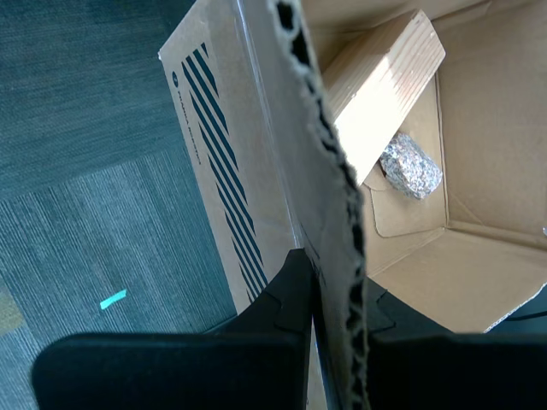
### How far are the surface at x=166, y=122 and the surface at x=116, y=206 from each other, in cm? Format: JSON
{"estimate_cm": 9.0}

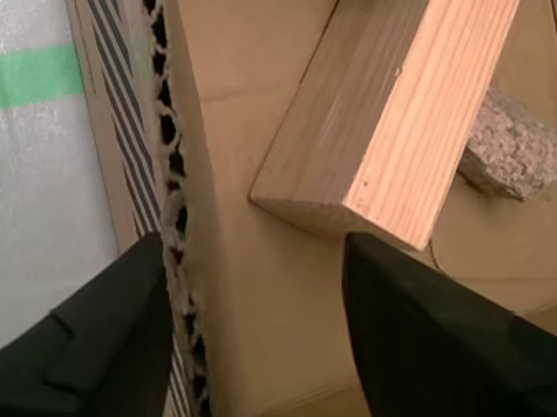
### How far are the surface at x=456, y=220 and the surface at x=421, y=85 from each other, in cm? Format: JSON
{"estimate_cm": 10.4}

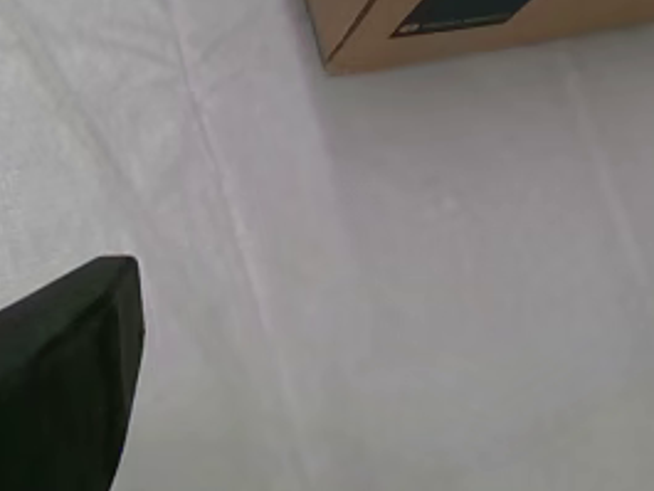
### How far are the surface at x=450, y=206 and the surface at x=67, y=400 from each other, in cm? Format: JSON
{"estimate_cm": 32.9}

